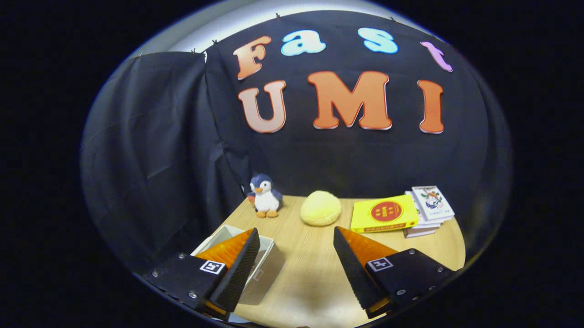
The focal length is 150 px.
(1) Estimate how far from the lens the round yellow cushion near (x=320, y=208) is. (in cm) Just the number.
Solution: 55.0
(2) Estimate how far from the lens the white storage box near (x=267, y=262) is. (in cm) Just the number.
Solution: 30.6
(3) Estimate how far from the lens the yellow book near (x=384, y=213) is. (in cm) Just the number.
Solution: 49.1
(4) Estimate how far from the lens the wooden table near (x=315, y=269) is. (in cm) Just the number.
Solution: 38.9
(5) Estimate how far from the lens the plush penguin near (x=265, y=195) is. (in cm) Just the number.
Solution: 66.0
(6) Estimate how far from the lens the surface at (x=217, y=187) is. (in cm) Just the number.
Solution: 96.1
